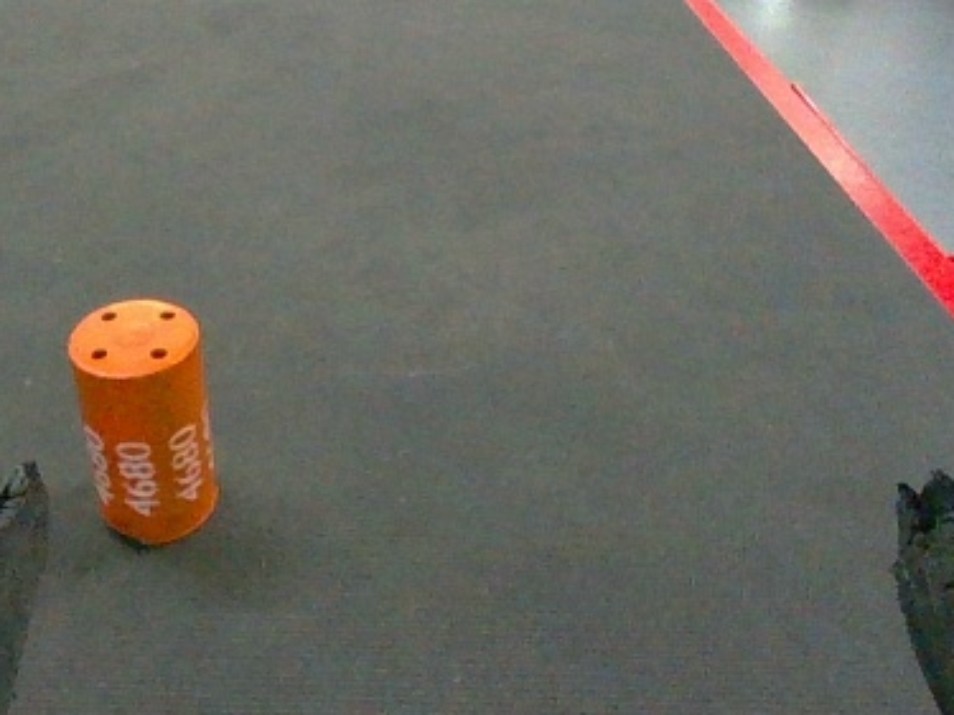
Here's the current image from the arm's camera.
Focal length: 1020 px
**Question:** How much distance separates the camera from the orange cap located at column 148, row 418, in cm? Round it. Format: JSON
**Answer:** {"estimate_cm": 34}

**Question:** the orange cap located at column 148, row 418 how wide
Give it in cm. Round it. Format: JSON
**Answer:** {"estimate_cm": 4}

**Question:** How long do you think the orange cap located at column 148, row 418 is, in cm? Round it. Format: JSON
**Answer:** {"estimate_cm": 9}

